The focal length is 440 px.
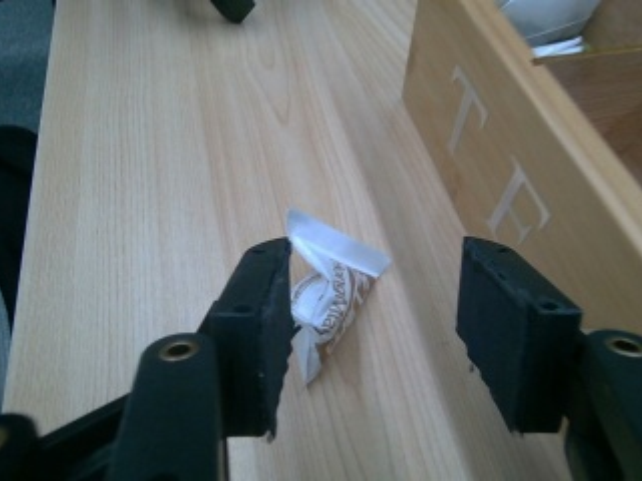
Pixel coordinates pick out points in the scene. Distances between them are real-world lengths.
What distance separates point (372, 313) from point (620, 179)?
0.10m

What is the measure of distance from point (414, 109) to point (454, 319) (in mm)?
116

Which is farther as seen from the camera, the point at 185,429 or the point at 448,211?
the point at 448,211

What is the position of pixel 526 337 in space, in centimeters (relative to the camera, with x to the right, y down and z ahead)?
(3.4, 1.6, 7.1)

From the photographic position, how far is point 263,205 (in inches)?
8.01

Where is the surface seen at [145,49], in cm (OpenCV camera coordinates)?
(-10.7, -11.8, 27.1)

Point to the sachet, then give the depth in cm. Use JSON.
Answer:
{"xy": [326, 281], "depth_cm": 16.7}

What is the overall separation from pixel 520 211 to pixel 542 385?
0.295 feet

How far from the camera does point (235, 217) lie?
200 millimetres

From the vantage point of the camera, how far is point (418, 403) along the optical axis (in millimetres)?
154

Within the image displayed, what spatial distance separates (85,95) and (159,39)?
62 millimetres

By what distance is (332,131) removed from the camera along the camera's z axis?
0.23m

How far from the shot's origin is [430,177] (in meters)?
0.21

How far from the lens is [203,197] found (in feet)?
0.68

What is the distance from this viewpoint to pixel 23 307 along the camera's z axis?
7.00 inches

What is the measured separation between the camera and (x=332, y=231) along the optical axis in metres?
0.18

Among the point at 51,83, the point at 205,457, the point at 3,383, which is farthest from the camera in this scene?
the point at 51,83

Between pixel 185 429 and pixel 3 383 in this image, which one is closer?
pixel 185 429
